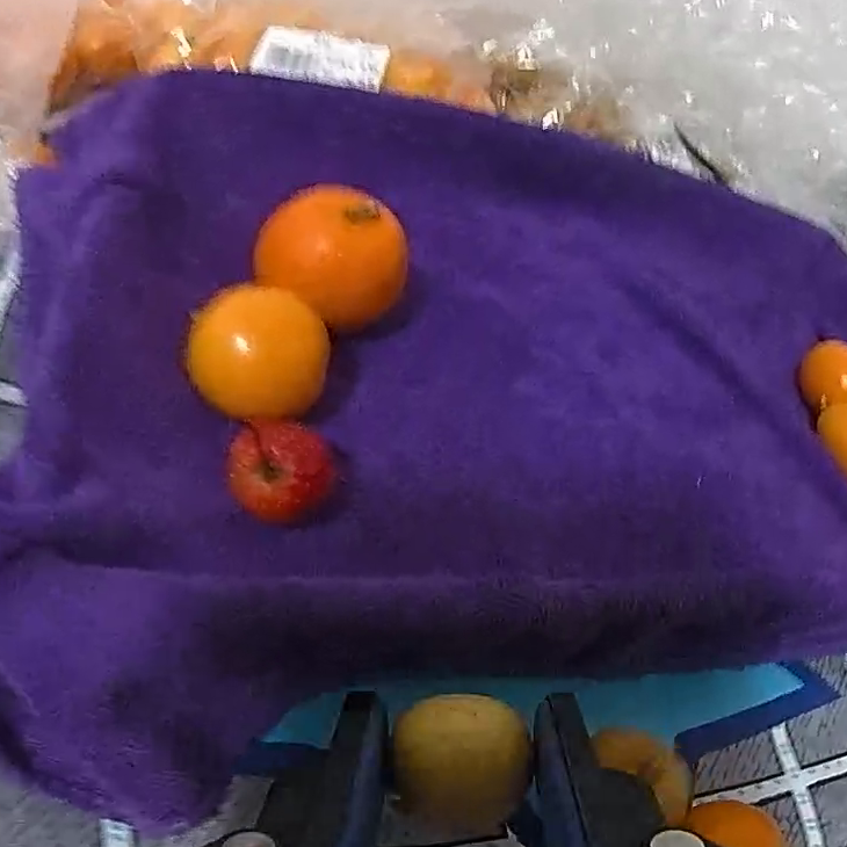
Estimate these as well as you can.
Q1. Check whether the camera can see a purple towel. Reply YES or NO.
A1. YES.

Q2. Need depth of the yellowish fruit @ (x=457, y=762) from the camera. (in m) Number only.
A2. 0.108

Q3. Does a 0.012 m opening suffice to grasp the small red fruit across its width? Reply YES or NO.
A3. NO.

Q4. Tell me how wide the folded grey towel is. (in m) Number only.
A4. Not in the image.

